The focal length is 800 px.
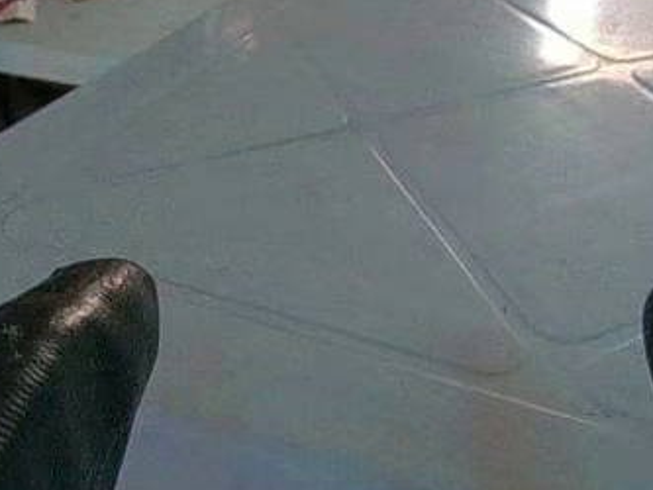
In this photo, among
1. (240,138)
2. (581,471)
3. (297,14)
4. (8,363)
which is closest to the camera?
(8,363)

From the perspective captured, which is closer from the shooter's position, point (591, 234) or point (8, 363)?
point (8, 363)

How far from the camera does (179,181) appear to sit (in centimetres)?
20.5

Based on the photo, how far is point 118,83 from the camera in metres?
0.251

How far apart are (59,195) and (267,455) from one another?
0.097m

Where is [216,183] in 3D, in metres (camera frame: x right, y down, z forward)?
(-0.028, -0.016, 0.205)

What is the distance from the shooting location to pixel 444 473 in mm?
129

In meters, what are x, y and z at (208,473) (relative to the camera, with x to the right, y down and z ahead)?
(-0.020, 0.040, 0.140)

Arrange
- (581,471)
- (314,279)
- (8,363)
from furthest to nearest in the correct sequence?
(314,279) → (581,471) → (8,363)

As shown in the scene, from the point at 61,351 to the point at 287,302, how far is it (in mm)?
91

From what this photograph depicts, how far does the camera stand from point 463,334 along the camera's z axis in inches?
6.29

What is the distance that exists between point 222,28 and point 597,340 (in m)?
0.191

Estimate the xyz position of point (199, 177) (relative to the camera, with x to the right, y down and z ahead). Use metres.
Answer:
(-0.032, -0.017, 0.206)

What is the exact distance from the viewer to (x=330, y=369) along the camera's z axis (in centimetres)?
15.0

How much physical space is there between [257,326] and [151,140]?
0.276ft

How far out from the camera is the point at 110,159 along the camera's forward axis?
0.695ft

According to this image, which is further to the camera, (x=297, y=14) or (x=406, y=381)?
(x=297, y=14)

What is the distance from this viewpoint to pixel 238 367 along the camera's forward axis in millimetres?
149

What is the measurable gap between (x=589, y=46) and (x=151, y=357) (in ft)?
0.802

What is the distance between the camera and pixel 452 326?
0.532 feet

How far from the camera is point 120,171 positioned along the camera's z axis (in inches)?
8.16

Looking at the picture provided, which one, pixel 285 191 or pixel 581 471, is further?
pixel 285 191

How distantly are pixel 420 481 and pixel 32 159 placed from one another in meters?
0.137
